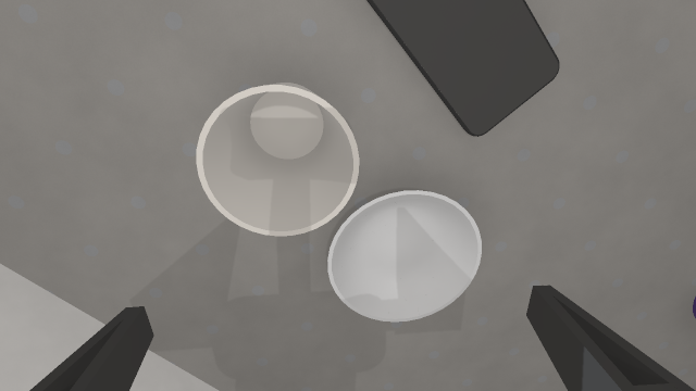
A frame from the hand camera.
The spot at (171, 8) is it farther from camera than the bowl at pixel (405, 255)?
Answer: No
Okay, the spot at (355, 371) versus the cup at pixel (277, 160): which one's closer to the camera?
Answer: cup at pixel (277, 160)
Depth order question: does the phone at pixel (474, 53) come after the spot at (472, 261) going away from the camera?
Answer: No
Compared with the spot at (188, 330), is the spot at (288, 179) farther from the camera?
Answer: No
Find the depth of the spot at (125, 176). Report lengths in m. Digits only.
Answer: 0.275
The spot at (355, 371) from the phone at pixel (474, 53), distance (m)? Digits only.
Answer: 0.302
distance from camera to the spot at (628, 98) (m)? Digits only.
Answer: 0.286
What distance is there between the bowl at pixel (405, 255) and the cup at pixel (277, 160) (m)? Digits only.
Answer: 0.131
